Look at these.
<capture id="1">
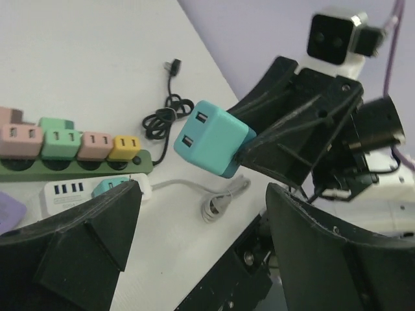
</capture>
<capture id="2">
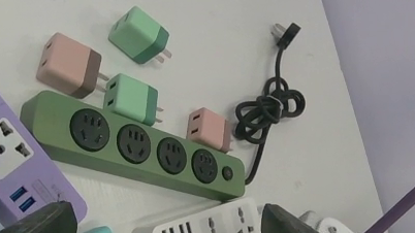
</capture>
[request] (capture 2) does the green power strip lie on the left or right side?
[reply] Left.
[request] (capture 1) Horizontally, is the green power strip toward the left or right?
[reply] Left.
